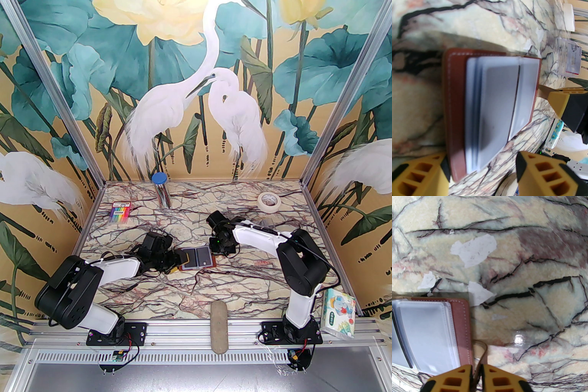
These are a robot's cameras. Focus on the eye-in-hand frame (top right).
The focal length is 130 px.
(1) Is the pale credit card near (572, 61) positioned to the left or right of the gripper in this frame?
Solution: Right
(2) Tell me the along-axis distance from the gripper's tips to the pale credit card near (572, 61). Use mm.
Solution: 241 mm
